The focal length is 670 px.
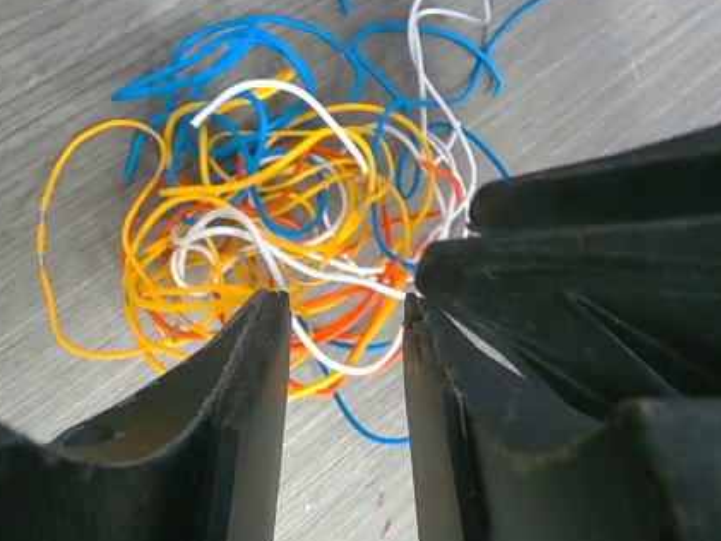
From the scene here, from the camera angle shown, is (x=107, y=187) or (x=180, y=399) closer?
(x=180, y=399)

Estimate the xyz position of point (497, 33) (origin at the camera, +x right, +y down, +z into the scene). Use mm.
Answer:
(48, -83, 231)

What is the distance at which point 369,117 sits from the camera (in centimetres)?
21.1

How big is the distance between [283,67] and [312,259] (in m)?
0.063

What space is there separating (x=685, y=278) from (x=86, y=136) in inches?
5.74

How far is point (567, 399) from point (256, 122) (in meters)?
0.105

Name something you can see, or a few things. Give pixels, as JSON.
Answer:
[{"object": "cables", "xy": [298, 214]}]

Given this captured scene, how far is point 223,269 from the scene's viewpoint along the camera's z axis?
0.569 feet

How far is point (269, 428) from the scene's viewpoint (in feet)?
0.361

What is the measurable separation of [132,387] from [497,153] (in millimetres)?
151

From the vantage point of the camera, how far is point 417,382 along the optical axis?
112 millimetres

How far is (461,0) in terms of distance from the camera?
222mm

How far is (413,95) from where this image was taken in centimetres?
22.3

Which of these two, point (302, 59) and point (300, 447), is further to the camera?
point (300, 447)

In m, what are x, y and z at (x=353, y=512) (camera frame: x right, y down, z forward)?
(-0.003, 0.094, 0.268)

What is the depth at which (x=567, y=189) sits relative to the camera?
16.1 centimetres

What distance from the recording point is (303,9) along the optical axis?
0.195m

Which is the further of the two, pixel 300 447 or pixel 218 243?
pixel 300 447
